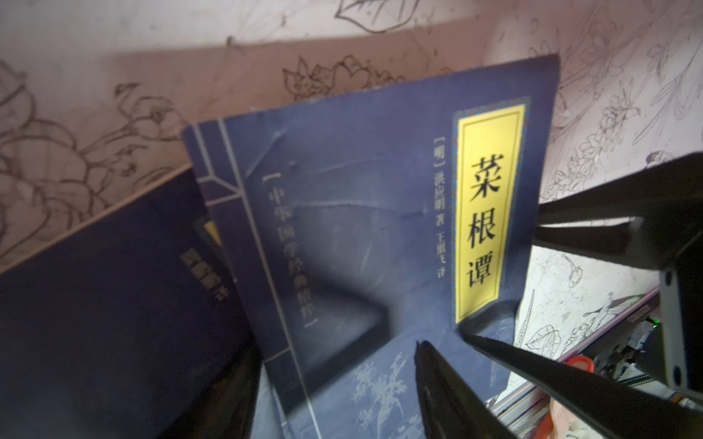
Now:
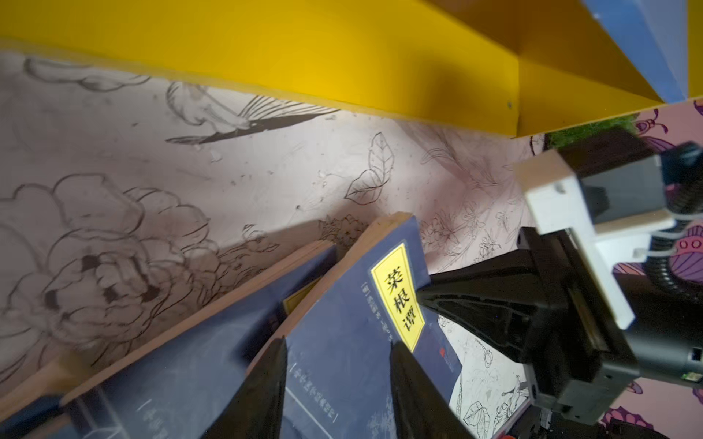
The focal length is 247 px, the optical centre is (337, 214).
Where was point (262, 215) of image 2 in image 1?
[151, 62]
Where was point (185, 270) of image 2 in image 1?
[18, 182]
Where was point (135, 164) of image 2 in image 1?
out of view
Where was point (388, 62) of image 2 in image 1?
out of view
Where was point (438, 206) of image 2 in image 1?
[538, 35]
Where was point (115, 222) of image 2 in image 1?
out of view
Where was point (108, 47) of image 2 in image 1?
out of view
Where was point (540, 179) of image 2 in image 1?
out of view
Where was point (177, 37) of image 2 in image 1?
out of view
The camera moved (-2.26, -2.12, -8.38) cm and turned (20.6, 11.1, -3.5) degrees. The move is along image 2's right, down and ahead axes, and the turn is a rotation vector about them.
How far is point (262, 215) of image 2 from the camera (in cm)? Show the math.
Same point in image 1: (151, 62)
Lens distortion: small, but non-square pixels can throw off triangulation
Depth by eye ≈ 16.0 cm
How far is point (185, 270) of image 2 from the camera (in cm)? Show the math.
Same point in image 1: (18, 182)
Lens distortion: small
With the camera's turn undone = (18, 182) rotated by (-20.6, -11.1, 3.5) degrees = (-154, 248)
Shift in x = -154 - 185 = -339 px
Pixels from centre = -154 - 337 = -491 px
Depth = (focal length · move right - pixels from centre · move ahead) / shift = (247 · (-2.26) - (-491) · (-8.38)) / (-339) = (-558.22 - 4114.58) / (-339) = -4672.8 / (-339) = 13.8 cm
